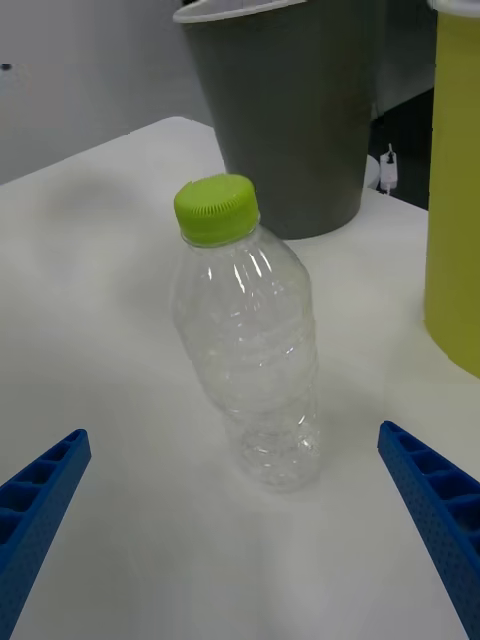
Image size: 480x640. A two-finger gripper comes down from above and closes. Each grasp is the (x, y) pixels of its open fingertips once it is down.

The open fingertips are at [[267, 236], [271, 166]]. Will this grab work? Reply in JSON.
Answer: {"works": false, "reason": "finger_hits_object"}

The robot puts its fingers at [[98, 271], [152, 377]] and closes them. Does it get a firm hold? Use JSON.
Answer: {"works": false, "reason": "misses"}

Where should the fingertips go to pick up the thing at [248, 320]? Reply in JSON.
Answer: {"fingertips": [[153, 276], [293, 223]]}

